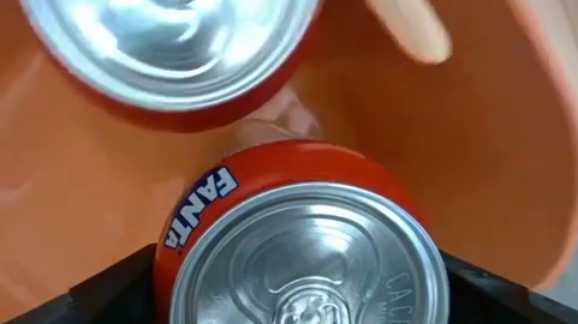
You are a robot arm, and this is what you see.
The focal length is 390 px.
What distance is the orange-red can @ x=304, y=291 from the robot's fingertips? 3.3 cm
